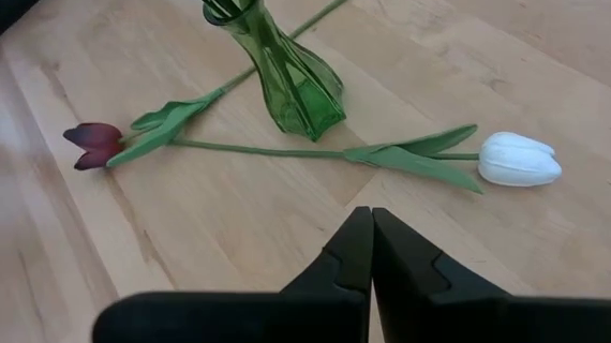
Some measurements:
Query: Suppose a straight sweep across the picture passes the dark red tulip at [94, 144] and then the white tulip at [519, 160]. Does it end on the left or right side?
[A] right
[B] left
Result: A
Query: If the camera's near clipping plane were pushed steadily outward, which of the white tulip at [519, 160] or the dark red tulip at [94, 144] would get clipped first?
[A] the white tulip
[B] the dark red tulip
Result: A
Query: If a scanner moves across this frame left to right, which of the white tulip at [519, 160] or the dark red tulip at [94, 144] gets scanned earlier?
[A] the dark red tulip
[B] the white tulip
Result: A
